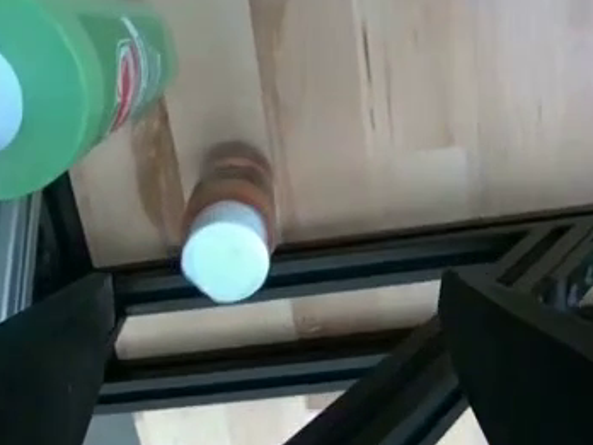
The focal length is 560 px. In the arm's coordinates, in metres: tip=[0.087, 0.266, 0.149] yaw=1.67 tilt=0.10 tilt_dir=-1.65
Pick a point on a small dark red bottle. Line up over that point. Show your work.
Small dark red bottle: at (227, 229)
Spot straight below the gripper: (297, 138)
Gap right in the image ≈ -0.021 m
Gap up in the image ≈ -0.006 m
Image right, in the arm's axes = (cos(yaw), sin(yaw)) = (cos(1.67), sin(1.67)) = (-0.099, 0.995)
Image up, in the arm's axes = (-sin(yaw), cos(yaw)) = (-0.995, -0.099)
Move = gap right × image right + gap up × image up = -0.021 × (-0.099, 0.995) + (-0.006) × (-0.995, -0.099) = (0.008, -0.020) m
Target = tip + move = (0.087, 0.266) + (0.008, -0.020) = (0.095, 0.246) m
Length of the move = √(0.008² + (-0.020)²) = 0.022 m
Lined up already (within 0.02 m)? 0.022 ≥ 0.02, so no
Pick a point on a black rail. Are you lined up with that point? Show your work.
Black rail: at (377, 270)
Spot straight below the gripper: (297, 138)
Gap right in the image ≈ 0.039 m
Gap up in the image ≈ -0.058 m
Image right, in the arm's axes = (cos(yaw), sin(yaw)) = (cos(1.67), sin(1.67)) = (-0.099, 0.995)
Image up, in the arm's axes = (-sin(yaw), cos(yaw)) = (-0.995, -0.099)
Move = gap right × image right + gap up × image up = 0.039 × (-0.099, 0.995) + (-0.058) × (-0.995, -0.099) = (0.054, 0.045) m
Target = tip + move = (0.087, 0.266) + (0.054, 0.045) = (0.141, 0.311) m
Length of the move = √(0.054² + 0.045²) = 0.070 m
Lined up (within 0.02 m)? 0.070 ≥ 0.02, so no
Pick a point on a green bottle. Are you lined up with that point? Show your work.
Green bottle: at (11, 75)
Spot straight below the gripper: (297, 138)
Gap right in the image ≈ -0.058 m
Gap up in the image ≈ 0.043 m
Image right, in the arm's axes = (cos(yaw), sin(yaw)) = (cos(1.67), sin(1.67)) = (-0.099, 0.995)
Image up, in the arm's axes = (-sin(yaw), cos(yaw)) = (-0.995, -0.099)
Move = gap right × image right + gap up × image up = -0.058 × (-0.099, 0.995) + 0.043 × (-0.995, -0.099) = (-0.037, -0.062) m
Target = tip + move = (0.087, 0.266) + (-0.037, -0.062) = (0.050, 0.204) m
Length of the move = √((-0.037)² + (-0.062)²) = 0.072 m
Lined up (within 0.02 m)? 0.072 ≥ 0.02, so no
